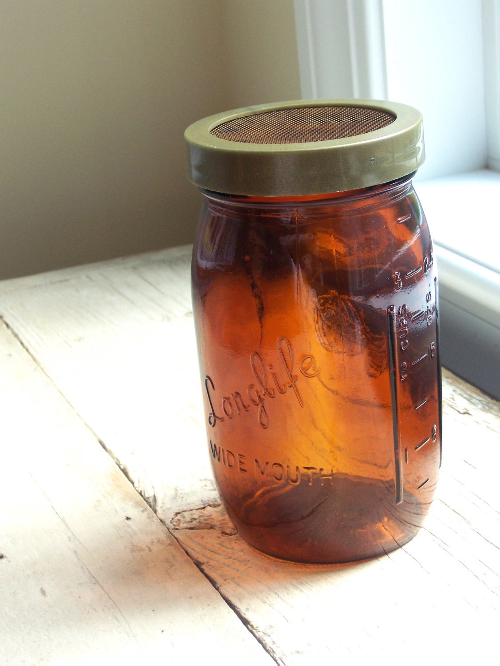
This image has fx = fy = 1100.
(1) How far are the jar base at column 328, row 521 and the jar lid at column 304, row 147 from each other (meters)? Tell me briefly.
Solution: Around 0.157 m.
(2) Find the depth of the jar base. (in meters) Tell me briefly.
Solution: It's roughly 0.458 m from the lens.
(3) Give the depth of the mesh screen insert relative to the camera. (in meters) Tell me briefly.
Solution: 0.457 m from the camera.
